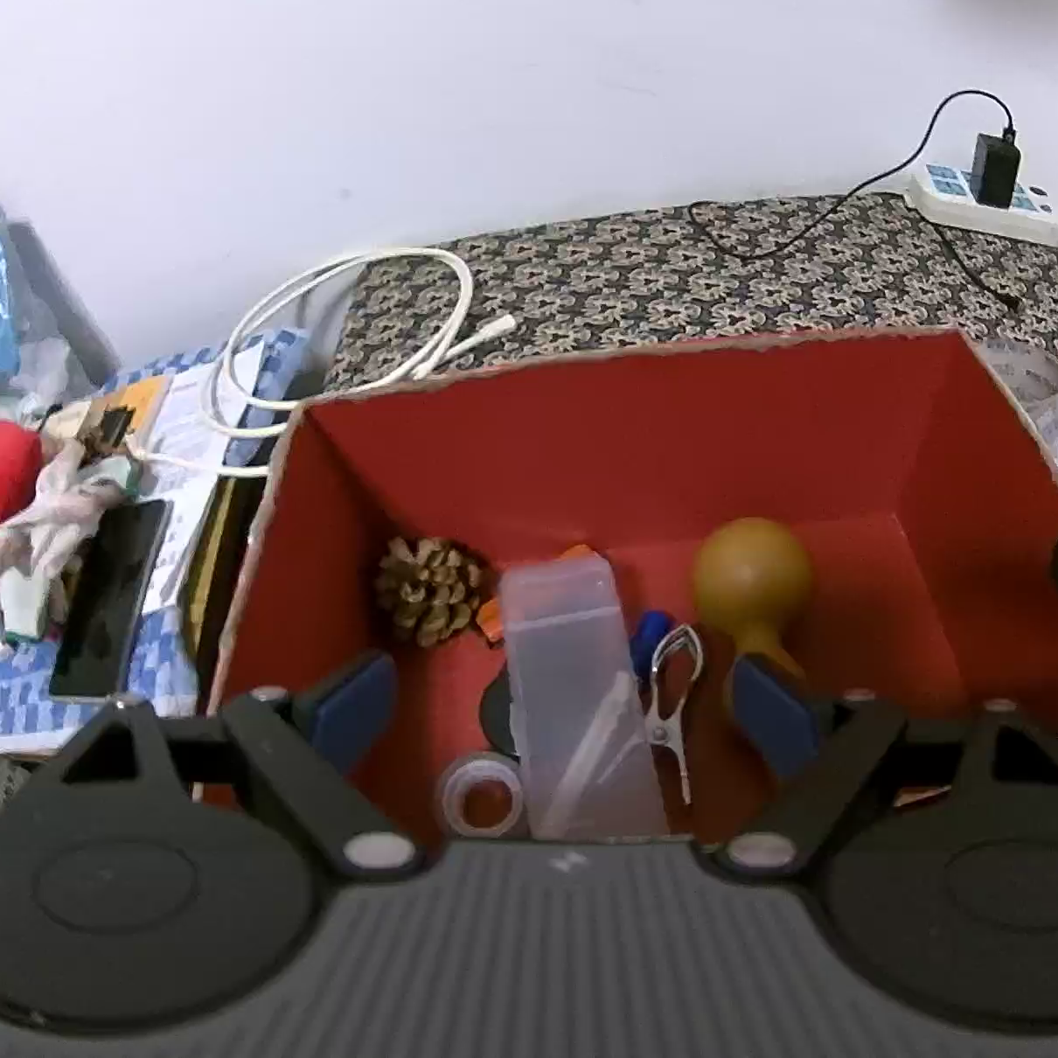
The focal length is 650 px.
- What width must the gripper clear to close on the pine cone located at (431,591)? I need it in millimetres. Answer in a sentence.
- The span of the pine cone located at (431,591) from edge to edge is 52 millimetres.
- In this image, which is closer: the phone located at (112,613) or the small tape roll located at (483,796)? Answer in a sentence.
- Of the small tape roll located at (483,796) and the phone located at (112,613), the one nearer the lens is the small tape roll.
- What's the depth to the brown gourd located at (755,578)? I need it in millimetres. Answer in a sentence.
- In this image, the depth of the brown gourd located at (755,578) is roughly 264 millimetres.
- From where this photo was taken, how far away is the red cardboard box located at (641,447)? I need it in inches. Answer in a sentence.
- The red cardboard box located at (641,447) sits 11.3 inches from the camera.
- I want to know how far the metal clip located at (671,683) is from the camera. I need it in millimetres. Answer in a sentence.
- Relative to the camera, the metal clip located at (671,683) sits at a depth of 279 millimetres.
